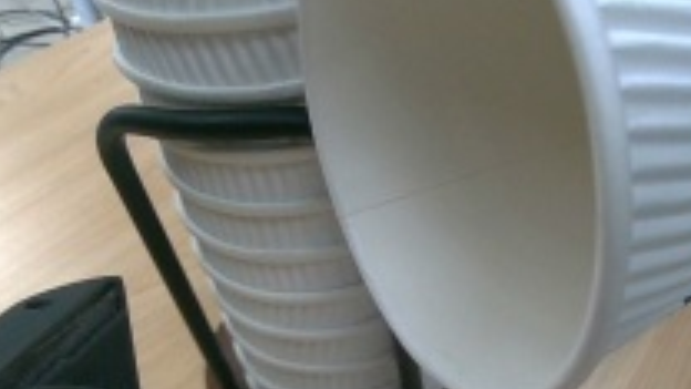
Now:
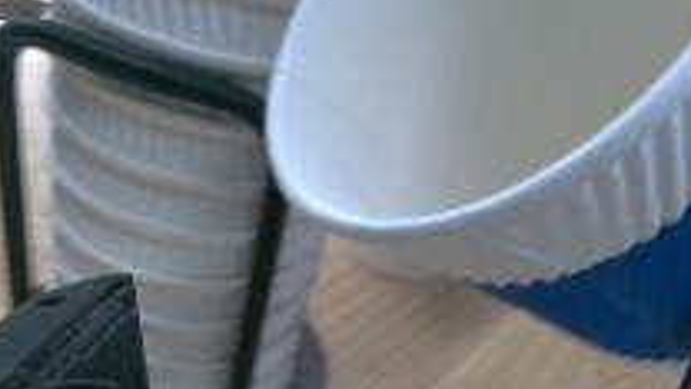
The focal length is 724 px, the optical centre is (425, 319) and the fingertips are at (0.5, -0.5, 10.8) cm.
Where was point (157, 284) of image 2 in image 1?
[303, 303]
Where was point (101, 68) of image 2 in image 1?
[185, 134]
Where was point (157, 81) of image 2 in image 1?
[231, 129]
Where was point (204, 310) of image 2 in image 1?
[353, 315]
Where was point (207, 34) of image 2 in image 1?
[259, 71]
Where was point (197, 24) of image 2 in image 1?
[247, 65]
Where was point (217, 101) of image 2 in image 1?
[288, 130]
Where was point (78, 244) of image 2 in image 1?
[230, 285]
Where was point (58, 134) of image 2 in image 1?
[183, 199]
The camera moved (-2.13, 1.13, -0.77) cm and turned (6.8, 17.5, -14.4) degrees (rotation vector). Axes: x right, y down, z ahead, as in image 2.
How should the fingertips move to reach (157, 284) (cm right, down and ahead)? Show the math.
Match in image 1: (303, 303)
Lens distortion: small
Corrected for the turn = (303, 303) rotated by (-6.8, -17.5, 14.4) degrees = (55, 329)
Shift in x = 55 − 157 = -102 px
Pixels from centre = 55 − 425 = -370 px
Depth = (focal length × move right − pixels from centre × move ahead) ÷ shift = (724 × (-2.13) − (-370) × (-0.77)) ÷ (-102) = (-1542.12 − 284.9) ÷ (-102) = -1827.02 ÷ (-102) = 17.9 cm
Right of the camera = (x − centre x) × depth ÷ focal length = (157 − 425) × 17.9 ÷ 724 = -6.6 cm
Down from the camera = (y − centre y) × depth ÷ focal length = (284 − 319) × 17.9 ÷ 724 = -0.9 cm
Offset = (right, down, depth) − fingertips = (-6.6, -0.9, 17.9) − (0.5, -0.5, 10.8) = (-7.1, -0.4, 7.1) cm
Would closing now pinch that exact spot? no
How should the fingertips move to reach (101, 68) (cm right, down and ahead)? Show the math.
Match in image 1: (185, 134)
Lens distortion: small
Corrected for the turn = (185, 134) rotated by (-6.8, -17.5, 14.4) degrees = (-29, 112)
Shift in x = -29 − 101 = -130 px
Pixels from centre = -29 − 425 = -454 px
Depth = (focal length × move right − pixels from centre × move ahead) ÷ shift = (724 × (-2.13) − (-454) × (-0.77)) ÷ (-130) = (-1542.12 − 349.58) ÷ (-130) = -1891.7 ÷ (-130) = 14.6 cm
Right of the camera = (x − centre x) × depth ÷ focal length = (101 − 425) × 14.6 ÷ 724 = -6.5 cm
Down from the camera = (y − centre y) × depth ÷ focal length = (68 − 319) × 14.6 ÷ 724 = -5.1 cm
Offset = (right, down, depth) − fingertips = (-6.5, -5.1, 14.6) − (0.5, -0.5, 10.8) = (-7.0, -4.6, 3.8) cm
Would closing now pinch that exact spot? no
